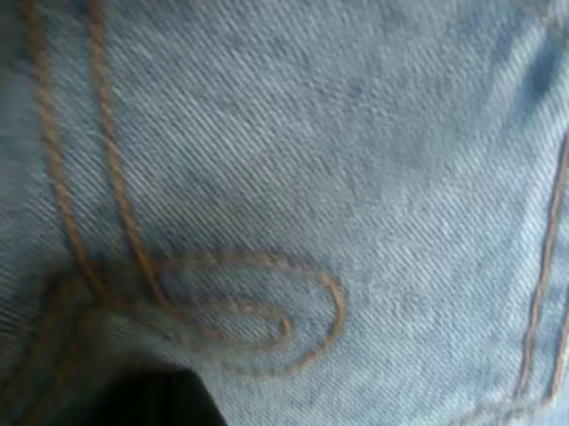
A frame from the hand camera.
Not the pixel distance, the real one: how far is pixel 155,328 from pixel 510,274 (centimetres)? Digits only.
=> 6.3
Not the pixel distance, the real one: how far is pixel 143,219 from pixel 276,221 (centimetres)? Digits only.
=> 2.0
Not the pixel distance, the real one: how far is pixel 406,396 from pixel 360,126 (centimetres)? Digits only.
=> 5.1
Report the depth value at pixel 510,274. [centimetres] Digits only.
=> 11.7
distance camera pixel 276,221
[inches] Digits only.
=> 3.7
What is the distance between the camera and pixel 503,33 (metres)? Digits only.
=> 0.097
